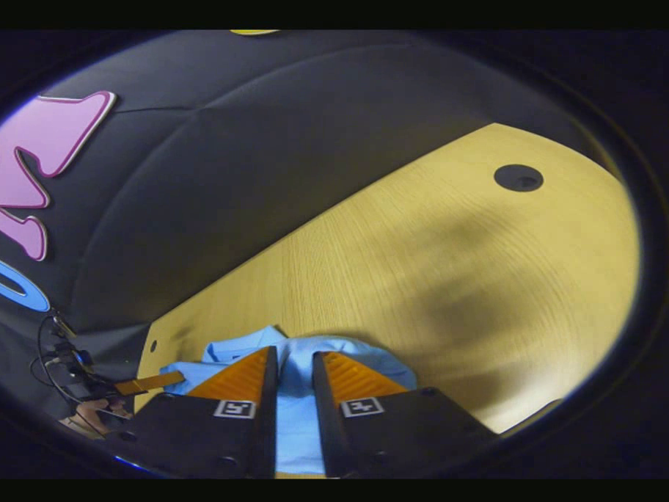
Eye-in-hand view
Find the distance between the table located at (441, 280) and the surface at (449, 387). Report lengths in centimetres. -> I get 10.3 cm.
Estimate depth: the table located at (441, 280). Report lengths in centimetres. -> Roughly 19.2 cm from the viewpoint.
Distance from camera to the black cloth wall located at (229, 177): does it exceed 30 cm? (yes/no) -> No.
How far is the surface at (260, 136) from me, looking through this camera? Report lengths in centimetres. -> Somewhere near 21.8 cm.
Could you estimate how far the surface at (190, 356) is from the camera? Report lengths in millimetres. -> That's 344 mm.
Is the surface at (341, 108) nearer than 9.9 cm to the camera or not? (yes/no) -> No.
